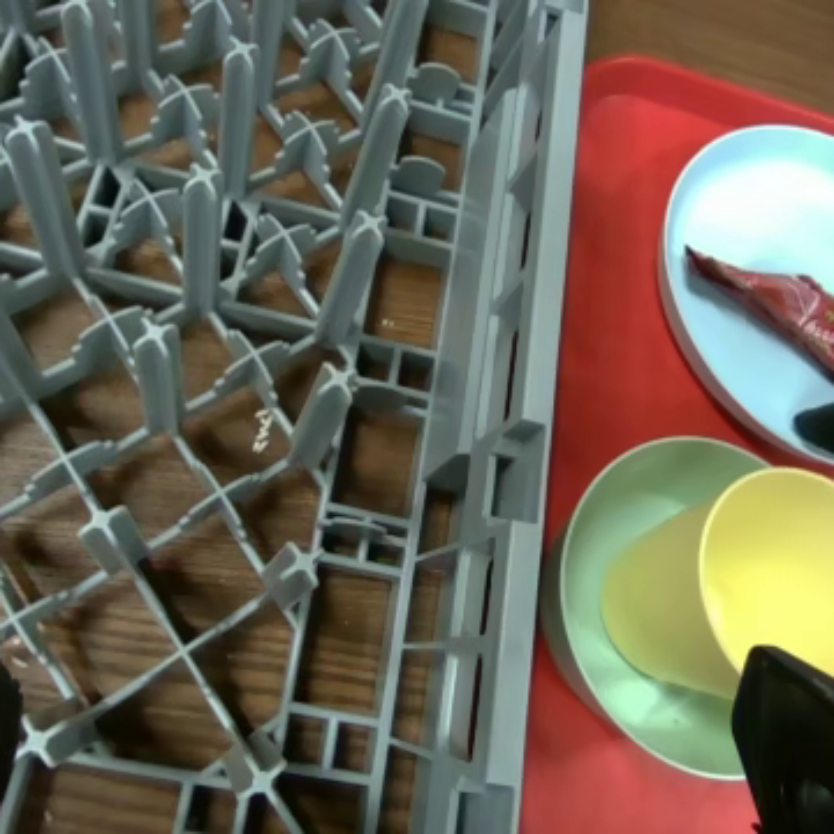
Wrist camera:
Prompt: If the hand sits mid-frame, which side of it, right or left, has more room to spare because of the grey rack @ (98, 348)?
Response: right

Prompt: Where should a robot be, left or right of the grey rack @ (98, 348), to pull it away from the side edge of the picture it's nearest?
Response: right

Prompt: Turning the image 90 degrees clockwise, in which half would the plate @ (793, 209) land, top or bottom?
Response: bottom

